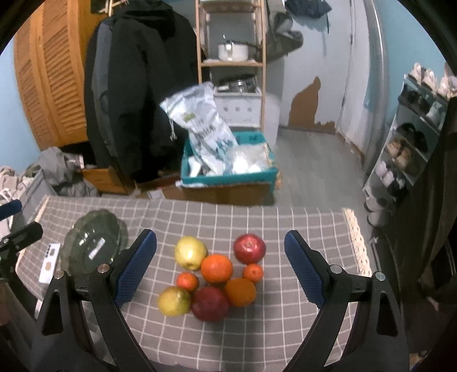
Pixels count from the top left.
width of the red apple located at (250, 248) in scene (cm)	6.8
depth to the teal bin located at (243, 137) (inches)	31.0
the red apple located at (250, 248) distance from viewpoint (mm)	345
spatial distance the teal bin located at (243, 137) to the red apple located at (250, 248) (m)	0.565
